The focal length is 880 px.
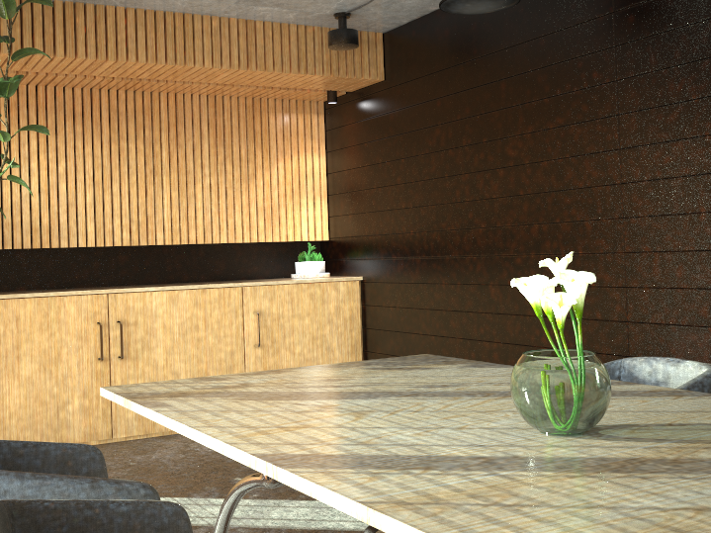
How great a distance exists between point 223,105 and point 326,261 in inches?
75.1

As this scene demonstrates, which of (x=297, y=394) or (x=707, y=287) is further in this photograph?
(x=707, y=287)

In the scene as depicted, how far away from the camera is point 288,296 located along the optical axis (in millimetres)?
8034

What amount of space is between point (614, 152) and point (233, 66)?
318cm

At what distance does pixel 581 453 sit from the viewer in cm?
244

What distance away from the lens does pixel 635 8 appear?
553 cm

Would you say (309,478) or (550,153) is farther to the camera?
(550,153)

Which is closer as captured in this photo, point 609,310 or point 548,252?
point 609,310

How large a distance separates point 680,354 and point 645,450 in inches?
123

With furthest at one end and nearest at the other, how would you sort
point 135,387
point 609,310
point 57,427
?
1. point 57,427
2. point 609,310
3. point 135,387

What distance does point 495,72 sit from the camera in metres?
6.67

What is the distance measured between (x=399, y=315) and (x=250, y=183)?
198cm

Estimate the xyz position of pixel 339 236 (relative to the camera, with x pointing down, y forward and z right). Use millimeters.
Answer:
(-298, 8774, -160)

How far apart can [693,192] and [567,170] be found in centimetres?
102

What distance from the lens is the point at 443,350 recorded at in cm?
738

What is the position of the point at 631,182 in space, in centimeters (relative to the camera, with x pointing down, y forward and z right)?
(-53, 566, 174)

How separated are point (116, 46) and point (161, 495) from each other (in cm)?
346

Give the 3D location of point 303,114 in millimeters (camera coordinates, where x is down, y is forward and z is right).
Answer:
(-1541, 8812, -530)

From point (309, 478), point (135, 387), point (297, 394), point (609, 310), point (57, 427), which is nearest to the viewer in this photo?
point (309, 478)

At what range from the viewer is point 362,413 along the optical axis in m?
3.11

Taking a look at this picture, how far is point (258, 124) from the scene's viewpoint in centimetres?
855

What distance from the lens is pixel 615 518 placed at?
186cm

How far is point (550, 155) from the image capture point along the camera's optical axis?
622 cm
